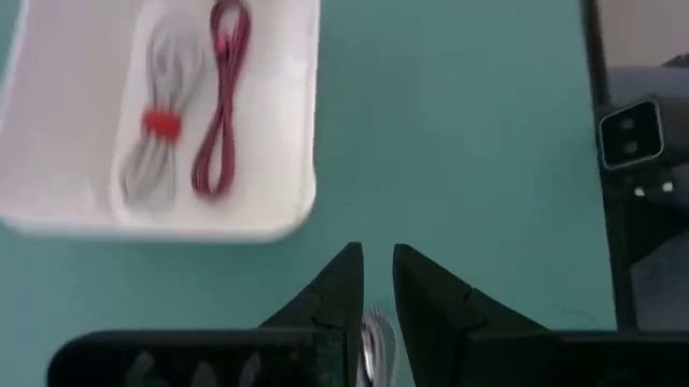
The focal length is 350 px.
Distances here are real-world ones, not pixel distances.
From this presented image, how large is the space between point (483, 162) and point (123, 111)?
0.24m

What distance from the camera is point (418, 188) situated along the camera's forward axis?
0.24 meters

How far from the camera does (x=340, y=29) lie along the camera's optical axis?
0.25 m

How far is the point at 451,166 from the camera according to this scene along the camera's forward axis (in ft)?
0.80

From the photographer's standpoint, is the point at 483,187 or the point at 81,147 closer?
the point at 81,147

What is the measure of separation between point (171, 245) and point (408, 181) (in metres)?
0.16

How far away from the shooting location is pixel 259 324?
21.1cm

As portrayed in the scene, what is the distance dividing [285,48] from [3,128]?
157 millimetres

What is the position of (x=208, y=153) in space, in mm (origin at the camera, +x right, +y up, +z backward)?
(-85, 27, -212)

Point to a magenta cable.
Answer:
(221, 108)

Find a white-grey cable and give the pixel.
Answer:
(145, 161)

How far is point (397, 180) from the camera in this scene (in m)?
0.24

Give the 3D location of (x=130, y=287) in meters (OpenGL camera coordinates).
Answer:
(-0.128, -0.054, -0.205)

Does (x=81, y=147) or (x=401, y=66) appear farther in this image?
(x=401, y=66)

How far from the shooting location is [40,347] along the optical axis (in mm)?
193

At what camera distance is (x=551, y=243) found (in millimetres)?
246

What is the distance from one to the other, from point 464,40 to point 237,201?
0.20m

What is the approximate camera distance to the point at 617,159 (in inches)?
10.40
